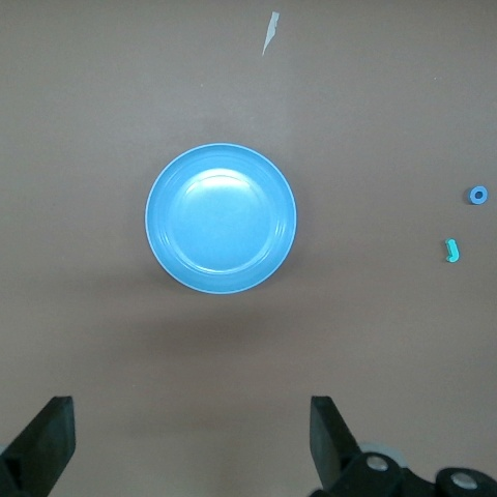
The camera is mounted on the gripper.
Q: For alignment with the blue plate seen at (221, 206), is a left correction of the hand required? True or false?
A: False.
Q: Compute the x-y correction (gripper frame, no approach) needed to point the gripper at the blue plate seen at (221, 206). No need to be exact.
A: Right 1 in, up 4 in.
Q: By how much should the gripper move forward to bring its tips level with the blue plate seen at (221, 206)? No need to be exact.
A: ~15 in.
